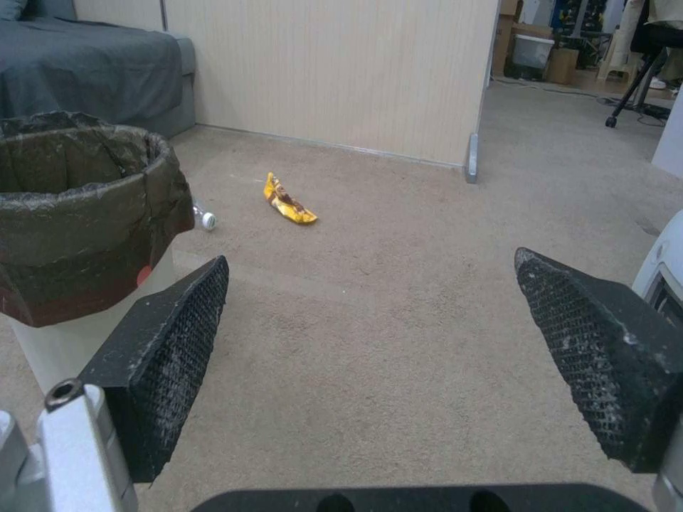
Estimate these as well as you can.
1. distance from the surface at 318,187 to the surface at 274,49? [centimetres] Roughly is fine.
Approximately 55 centimetres.
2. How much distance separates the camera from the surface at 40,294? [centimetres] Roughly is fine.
I'd say 36 centimetres.
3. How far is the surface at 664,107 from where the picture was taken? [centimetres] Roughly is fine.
258 centimetres from the camera.
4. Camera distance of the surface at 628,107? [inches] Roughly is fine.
I'd estimate 102 inches.
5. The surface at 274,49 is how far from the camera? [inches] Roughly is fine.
Roughly 56 inches.
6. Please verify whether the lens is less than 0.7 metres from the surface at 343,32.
No.
